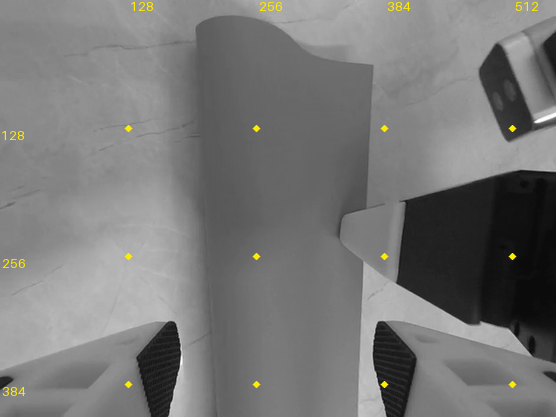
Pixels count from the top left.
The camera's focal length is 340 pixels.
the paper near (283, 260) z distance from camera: 15.5 centimeters.
